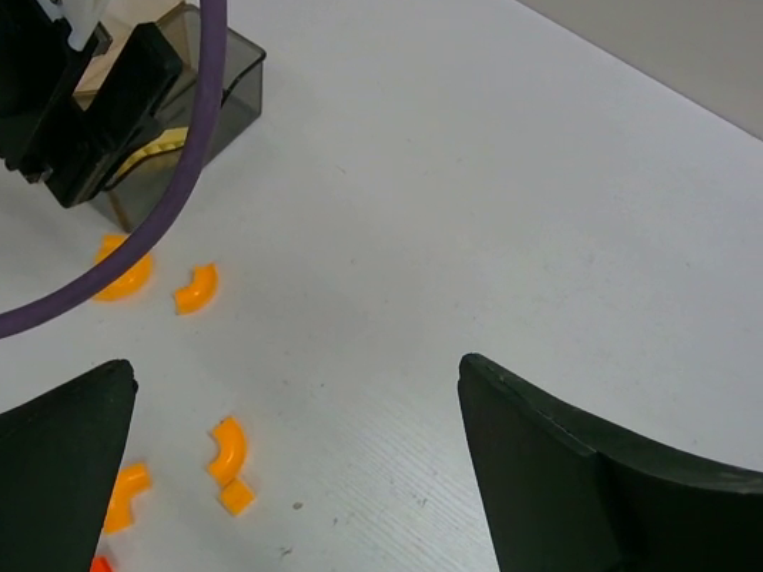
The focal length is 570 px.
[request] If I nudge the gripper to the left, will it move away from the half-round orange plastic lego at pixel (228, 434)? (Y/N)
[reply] N.
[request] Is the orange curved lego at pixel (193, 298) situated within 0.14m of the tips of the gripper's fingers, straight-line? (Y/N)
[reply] N.
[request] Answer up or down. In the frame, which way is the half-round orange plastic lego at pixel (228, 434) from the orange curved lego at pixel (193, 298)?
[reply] Down.
